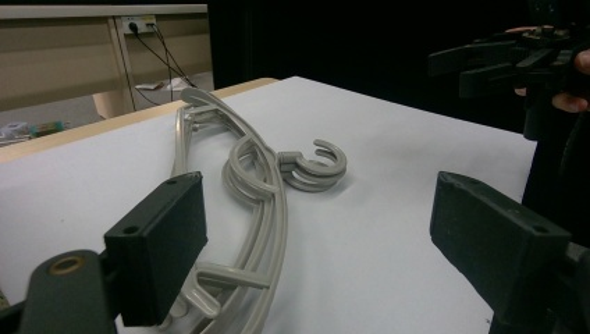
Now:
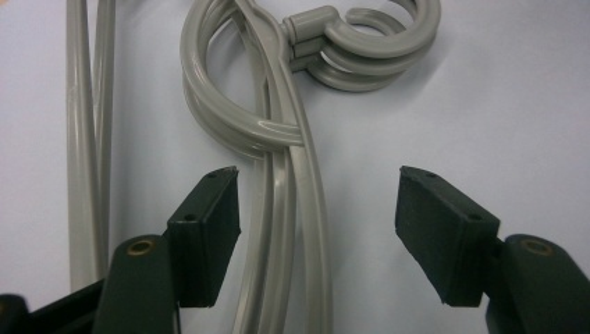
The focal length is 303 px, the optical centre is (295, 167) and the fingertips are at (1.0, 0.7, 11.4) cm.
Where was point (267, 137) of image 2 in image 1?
[264, 188]
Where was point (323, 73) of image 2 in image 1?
[293, 181]
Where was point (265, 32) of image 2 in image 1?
[269, 155]
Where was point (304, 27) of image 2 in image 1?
[287, 156]
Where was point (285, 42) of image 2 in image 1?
[278, 160]
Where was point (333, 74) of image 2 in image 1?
[297, 182]
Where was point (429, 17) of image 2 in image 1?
[343, 163]
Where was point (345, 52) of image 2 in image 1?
[304, 171]
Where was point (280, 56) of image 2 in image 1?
[275, 164]
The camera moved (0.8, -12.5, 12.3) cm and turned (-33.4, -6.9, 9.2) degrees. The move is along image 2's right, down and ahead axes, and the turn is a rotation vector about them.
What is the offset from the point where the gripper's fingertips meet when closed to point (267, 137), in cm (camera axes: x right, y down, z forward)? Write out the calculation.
Match in image 1: (264, 188)
Lens distortion: small
Corrected for the turn = (264, 188) rotated by (33.4, 6.9, -9.2) degrees = (288, 0)
Disparity in y = 0 - 137 = -137 px
Pixels from centre = 0 - 167 = -167 px
Depth = (focal length × move down - pixels from centre × move ahead) / disparity = (303 × (-12.5) - (-167) × 12.3) / (-137) = (-3787.5 - (-2054.1)) / (-137) = -1733.4 / (-137) = 12.7 cm
Right of the camera = (x - centre x) × depth / focal length = (267 - 295) × 12.7 / 303 = -1.2 cm
Down from the camera = (y - centre y) × depth / focal length = (137 - 167) × 12.7 / 303 = -1.3 cm
From the fingertips = (right, down, depth) - fingertips = (-1.2, -1.3, 12.7) - (1.0, 0.7, 11.4) = (-2.2, -2.0, 1.3) cm
Would the fingertips close on that exact spot? no
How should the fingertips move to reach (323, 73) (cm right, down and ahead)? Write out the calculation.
Match in image 1: (293, 181)
Lens distortion: small
Corrected for the turn = (293, 181) rotated by (33.4, 6.9, -9.2) degrees = (320, -16)
Disparity in y = -16 - 73 = -89 px
Pixels from centre = -16 - 167 = -183 px
Depth = (focal length × move down - pixels from centre × move ahead) / disparity = (303 × (-12.5) - (-183) × 12.3) / (-89) = (-3787.5 - (-2250.9)) / (-89) = -1536.6 / (-89) = 17.3 cm
Right of the camera = (x - centre x) × depth / focal length = (323 - 295) × 17.3 / 303 = 1.6 cm
Down from the camera = (y - centre y) × depth / focal length = (73 - 167) × 17.3 / 303 = -5.4 cm
From the fingertips = (right, down, depth) - fingertips = (1.6, -5.4, 17.3) - (1.0, 0.7, 11.4) = (0.6, -6.1, 5.9) cm
Would the fingertips close on that exact spot? no
